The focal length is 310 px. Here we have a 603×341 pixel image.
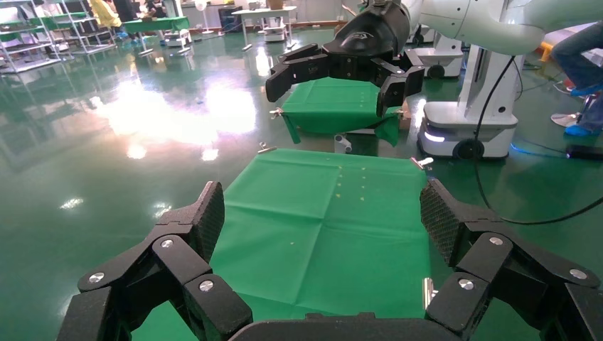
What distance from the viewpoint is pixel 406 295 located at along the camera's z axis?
652mm

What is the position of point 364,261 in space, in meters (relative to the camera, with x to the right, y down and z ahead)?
(0.147, 0.207, 0.731)

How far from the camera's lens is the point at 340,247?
768 mm

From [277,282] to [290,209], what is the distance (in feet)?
0.83

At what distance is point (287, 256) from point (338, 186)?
33.4cm

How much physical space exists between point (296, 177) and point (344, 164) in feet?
0.64

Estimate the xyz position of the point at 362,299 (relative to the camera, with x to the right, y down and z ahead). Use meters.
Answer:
(0.125, 0.262, 0.644)

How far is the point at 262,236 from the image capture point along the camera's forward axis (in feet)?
2.61

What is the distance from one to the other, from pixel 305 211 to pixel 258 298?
303 millimetres

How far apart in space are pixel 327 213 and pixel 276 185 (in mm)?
208

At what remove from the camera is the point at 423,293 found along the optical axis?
65.4 centimetres

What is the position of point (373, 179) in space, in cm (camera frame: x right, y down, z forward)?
(23.8, 1.7, 103.2)

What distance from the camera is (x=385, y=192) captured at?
964mm

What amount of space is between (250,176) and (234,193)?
101 millimetres

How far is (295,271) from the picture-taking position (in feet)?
2.30

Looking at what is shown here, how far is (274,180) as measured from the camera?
1013mm

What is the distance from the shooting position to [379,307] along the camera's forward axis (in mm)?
627

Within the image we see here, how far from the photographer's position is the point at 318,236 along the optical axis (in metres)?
0.80
